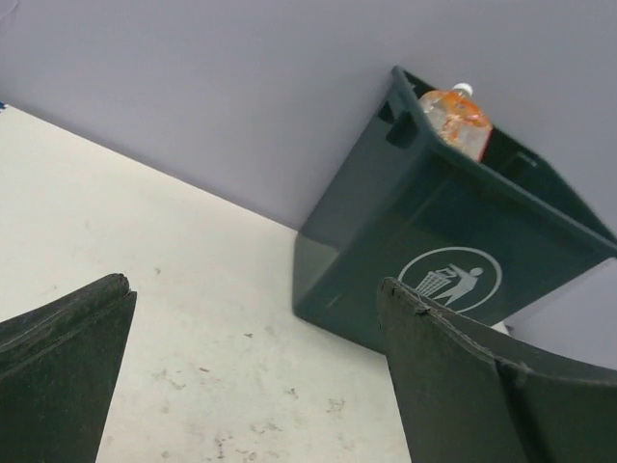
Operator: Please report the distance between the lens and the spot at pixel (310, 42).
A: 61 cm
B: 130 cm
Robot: A
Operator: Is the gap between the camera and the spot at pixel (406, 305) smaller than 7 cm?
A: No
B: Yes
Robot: A
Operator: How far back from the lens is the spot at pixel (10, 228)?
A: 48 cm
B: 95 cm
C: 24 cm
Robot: A
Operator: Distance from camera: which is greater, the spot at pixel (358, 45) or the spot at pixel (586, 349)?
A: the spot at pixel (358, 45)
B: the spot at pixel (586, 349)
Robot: B
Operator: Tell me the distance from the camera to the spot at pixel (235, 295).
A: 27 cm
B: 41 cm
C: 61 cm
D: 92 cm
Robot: C
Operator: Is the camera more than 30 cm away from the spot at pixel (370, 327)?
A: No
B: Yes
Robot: B
